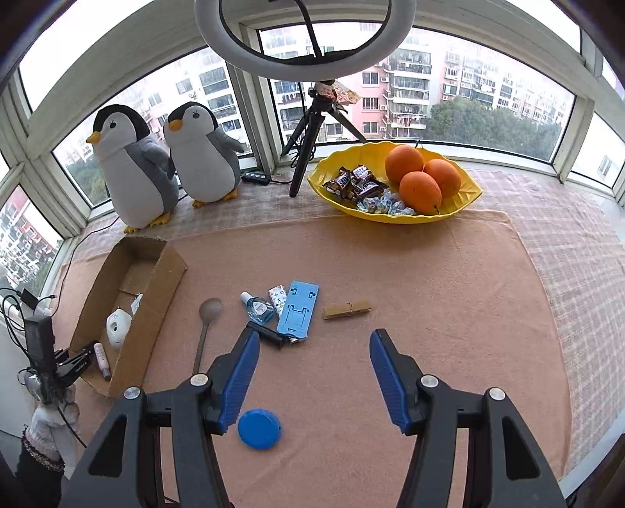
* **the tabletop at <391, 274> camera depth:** 12.9 inches
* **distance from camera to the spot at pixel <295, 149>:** 19.1 inches
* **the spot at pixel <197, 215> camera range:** 17.8 inches
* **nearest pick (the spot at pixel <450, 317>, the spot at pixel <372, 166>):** The spot at pixel <450, 317>
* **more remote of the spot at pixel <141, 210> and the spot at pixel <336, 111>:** The spot at pixel <141, 210>
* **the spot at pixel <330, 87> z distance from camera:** 11.4 inches
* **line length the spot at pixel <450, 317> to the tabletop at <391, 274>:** 4.1 inches
